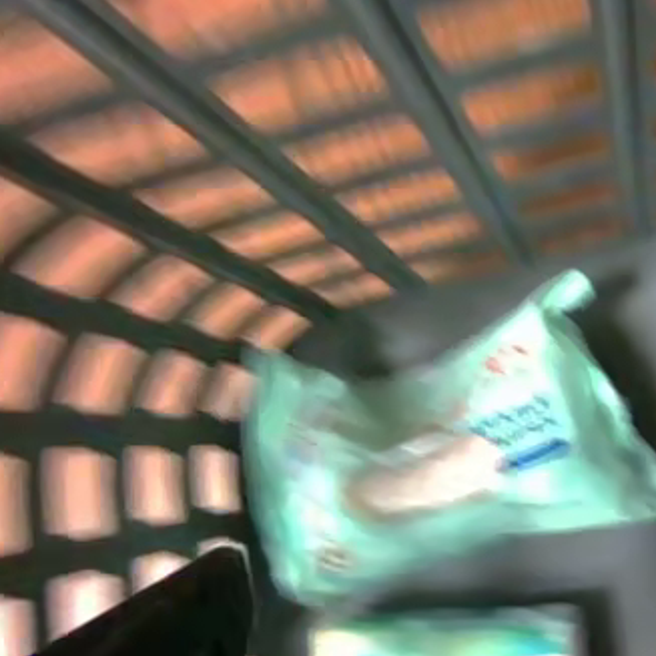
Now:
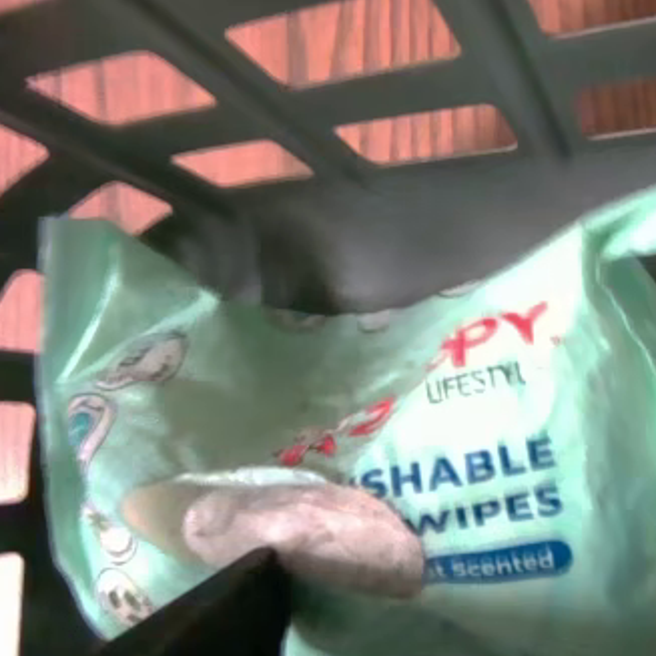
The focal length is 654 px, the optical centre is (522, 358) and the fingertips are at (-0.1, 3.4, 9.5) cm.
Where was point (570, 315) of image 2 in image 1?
[543, 341]
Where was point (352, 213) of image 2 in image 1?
[401, 311]
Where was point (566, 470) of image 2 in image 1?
[556, 407]
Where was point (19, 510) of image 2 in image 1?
[232, 517]
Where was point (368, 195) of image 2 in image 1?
[414, 300]
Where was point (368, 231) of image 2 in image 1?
[413, 321]
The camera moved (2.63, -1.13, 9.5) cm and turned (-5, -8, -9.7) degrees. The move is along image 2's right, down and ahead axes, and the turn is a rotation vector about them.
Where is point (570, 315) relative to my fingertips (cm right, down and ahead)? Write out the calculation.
Match in image 1: (543, 341)
Lens distortion: small
With the camera's turn undone = (543, 341) rotated by (5, 8, 9.7) degrees = (643, 295)
Parallax in x = 643 − 570 = 73 px
Pixels from centre = 643 − 522 = 121 px
Depth = (focal length × move right − pixels from centre × move ahead) / parallax = (654 × 2.63 − 121 × 9.5) / 73 = (1720.02 − 1149.5) / 73 = 570.52 / 73 = 7.8 cm
Right of the camera = (x − centre x) × depth / focal length = (570 − 522) × 7.8 / 654 = 0.6 cm
Down from the camera = (y − centre y) × depth / focal length = (315 − 358) × 7.8 / 654 = -0.5 cm
From the fingertips = (right, down, depth) − fingertips = (0.6, -0.5, 7.8) − (-0.1, 3.4, 9.5) = (0.7, -3.9, -1.7) cm
Between the fingers? no
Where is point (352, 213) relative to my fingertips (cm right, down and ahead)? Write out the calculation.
Match in image 1: (401, 311)
Lens distortion: small
With the camera's turn undone = (401, 311) rotated by (5, 8, 9.7) degrees = (507, 242)
Parallax in x = 507 − 352 = 155 px
Pixels from centre = 507 − 522 = -15 px
Depth = (focal length × move right − pixels from centre × move ahead) / parallax = (654 × 2.63 − (-15) × 9.5) / 155 = (1720.02 − (-142.5)) / 155 = 1862.52 / 155 = 12.0 cm
Right of the camera = (x − centre x) × depth / focal length = (352 − 522) × 12.0 / 654 = -3.1 cm
Down from the camera = (y − centre y) × depth / focal length = (213 − 358) × 12.0 / 654 = -2.7 cm
From the fingertips = (right, down, depth) − fingertips = (-3.1, -2.7, 12.0) − (-0.1, 3.4, 9.5) = (-3.0, -6.1, 2.5) cm
Between the fingers? no
